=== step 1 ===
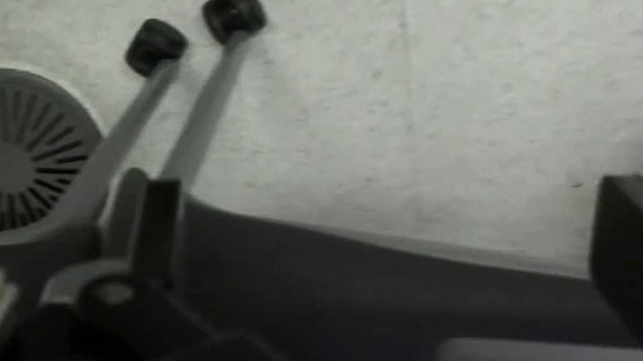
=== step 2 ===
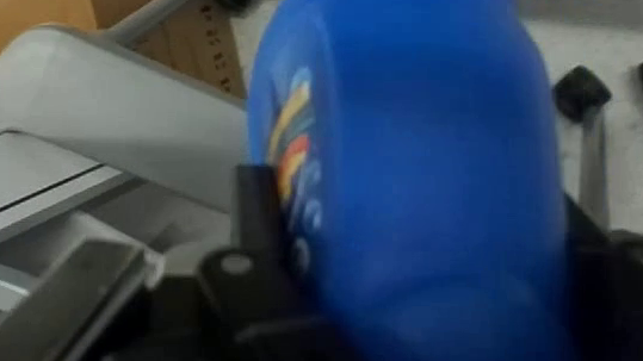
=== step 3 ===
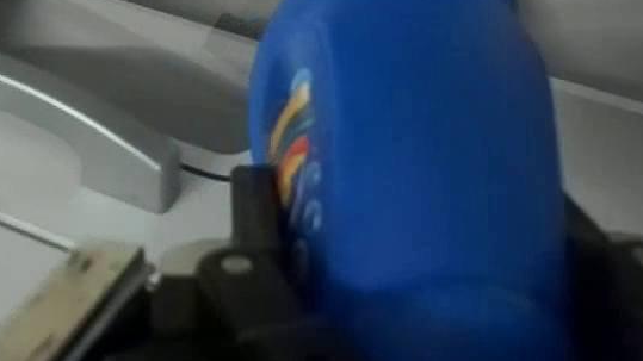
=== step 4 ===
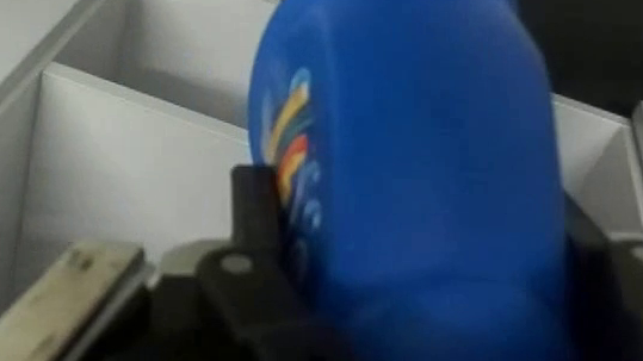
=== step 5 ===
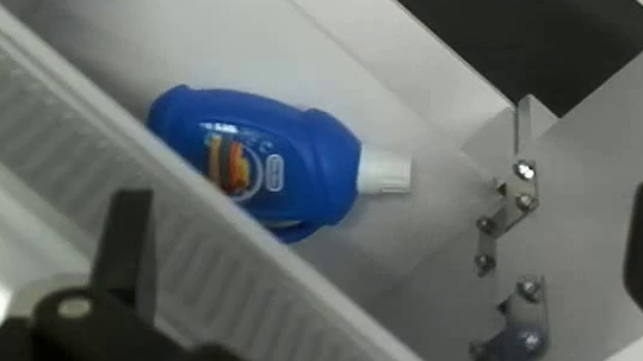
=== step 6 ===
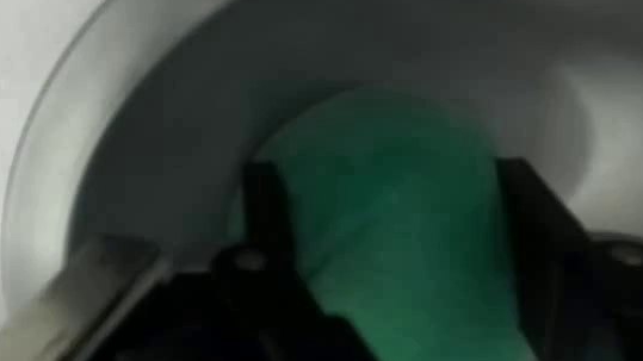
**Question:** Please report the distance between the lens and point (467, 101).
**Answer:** 5.8 inches

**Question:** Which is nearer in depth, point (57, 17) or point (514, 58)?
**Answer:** point (57, 17)

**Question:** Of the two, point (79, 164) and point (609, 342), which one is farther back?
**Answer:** point (79, 164)

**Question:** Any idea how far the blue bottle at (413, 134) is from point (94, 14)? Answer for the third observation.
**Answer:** 10.5 inches

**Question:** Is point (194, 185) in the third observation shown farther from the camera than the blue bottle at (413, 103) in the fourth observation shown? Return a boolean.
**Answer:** true

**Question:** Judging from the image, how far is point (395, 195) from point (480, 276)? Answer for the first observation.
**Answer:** 19.7 inches

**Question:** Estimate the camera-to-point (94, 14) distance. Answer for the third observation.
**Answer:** 14.7 inches

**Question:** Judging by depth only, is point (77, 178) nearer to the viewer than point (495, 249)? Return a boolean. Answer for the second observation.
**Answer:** false

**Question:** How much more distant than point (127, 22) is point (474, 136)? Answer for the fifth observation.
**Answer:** 4.3 inches

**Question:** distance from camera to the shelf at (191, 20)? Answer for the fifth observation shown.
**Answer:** 16.9 inches

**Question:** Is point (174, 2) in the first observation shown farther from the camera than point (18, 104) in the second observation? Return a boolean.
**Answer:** true

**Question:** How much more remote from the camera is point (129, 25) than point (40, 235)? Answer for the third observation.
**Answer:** 5.2 inches

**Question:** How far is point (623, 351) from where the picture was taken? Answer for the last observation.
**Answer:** 3.9 inches

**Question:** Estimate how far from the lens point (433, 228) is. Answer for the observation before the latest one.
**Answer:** 18.0 inches

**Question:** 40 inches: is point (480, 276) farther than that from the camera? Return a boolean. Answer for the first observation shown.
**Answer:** false

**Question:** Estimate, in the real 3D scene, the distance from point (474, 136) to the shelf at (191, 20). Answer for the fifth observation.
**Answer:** 7.9 inches

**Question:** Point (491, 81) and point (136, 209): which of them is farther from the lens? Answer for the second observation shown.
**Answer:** point (136, 209)

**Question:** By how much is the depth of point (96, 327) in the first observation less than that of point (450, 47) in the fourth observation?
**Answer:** 1.3 inches

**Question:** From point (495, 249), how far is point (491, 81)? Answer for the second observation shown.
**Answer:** 1.2 inches

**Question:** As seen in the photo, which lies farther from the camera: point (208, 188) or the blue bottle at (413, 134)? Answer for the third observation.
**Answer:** point (208, 188)

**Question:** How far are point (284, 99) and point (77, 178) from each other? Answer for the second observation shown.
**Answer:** 12.9 inches

